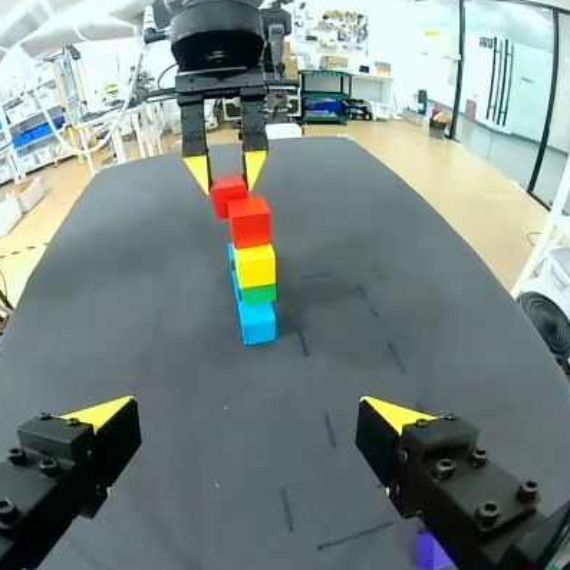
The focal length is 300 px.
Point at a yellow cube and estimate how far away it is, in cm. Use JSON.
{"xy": [254, 262], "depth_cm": 23.4}
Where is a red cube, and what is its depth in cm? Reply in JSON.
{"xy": [247, 216], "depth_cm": 22.0}
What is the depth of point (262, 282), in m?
0.248
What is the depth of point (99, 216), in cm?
48.7
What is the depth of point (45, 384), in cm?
25.4
